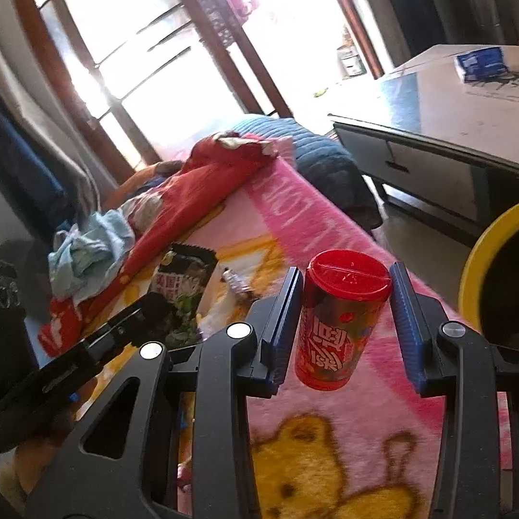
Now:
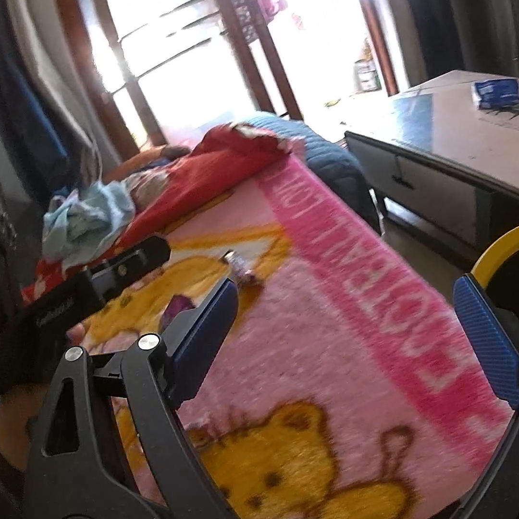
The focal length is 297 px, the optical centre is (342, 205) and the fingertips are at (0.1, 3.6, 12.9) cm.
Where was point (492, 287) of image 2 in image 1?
[494, 272]
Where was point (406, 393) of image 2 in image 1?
[405, 400]
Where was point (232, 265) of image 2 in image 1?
[230, 283]
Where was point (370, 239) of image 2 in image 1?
[361, 240]
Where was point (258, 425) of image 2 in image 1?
[269, 439]
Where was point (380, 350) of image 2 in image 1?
[377, 357]
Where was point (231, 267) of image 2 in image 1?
[229, 286]
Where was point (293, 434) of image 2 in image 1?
[302, 446]
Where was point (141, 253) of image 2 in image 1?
[138, 313]
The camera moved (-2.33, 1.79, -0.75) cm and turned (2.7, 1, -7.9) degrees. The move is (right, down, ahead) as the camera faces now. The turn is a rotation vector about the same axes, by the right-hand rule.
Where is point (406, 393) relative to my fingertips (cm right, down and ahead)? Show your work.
In image 1: (405, 400)
Lens distortion: too large to triangulate
Depth by eye ≈ 17.7 cm
Right of the camera ≈ 4.6 cm
Down from the camera ≈ 13.4 cm
Offset = (right, down, depth) - fingertips = (4.6, 13.4, 17.7) - (0.1, 3.6, 12.9) = (4.5, 9.8, 4.8) cm
Between the fingers? no
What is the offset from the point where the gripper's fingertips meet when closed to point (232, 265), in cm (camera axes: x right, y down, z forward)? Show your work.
In image 1: (230, 283)
Lens distortion: too large to triangulate
Depth by eye ≈ 33.2 cm
Right of the camera ≈ -13.0 cm
Down from the camera ≈ 7.2 cm
Offset = (right, down, depth) - fingertips = (-13.0, 7.2, 33.2) - (0.1, 3.6, 12.9) = (-13.1, 3.6, 20.3) cm
Between the fingers? no
